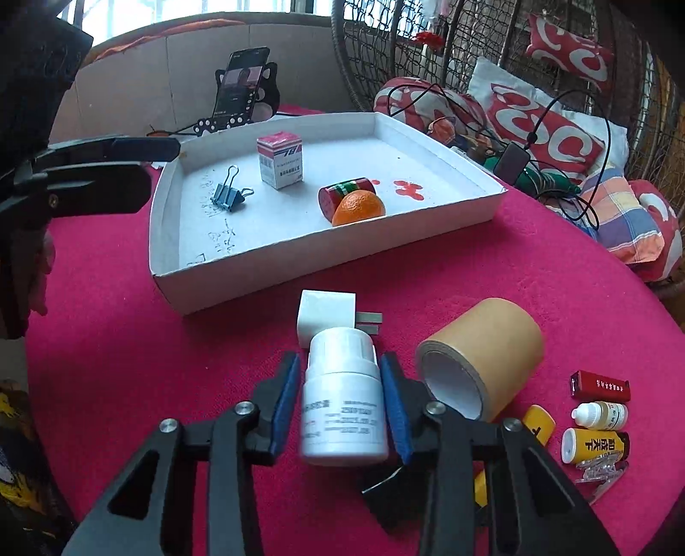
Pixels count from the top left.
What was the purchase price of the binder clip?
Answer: The photo cannot show this.
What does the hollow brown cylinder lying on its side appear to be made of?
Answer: It appears to be made of cardboard or thick paper.
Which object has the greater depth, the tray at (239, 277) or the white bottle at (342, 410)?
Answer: tray
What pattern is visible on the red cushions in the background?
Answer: The red cushions bear a white pattern of curved, swirling shapes.
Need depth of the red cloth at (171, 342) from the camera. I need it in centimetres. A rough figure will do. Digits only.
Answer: 14
